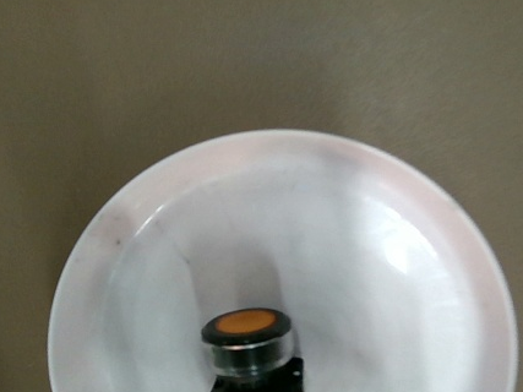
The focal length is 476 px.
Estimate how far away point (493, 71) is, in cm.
18.4
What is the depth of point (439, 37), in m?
0.18
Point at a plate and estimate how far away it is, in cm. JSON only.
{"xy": [425, 276], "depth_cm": 19.3}
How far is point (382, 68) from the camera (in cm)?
18.2
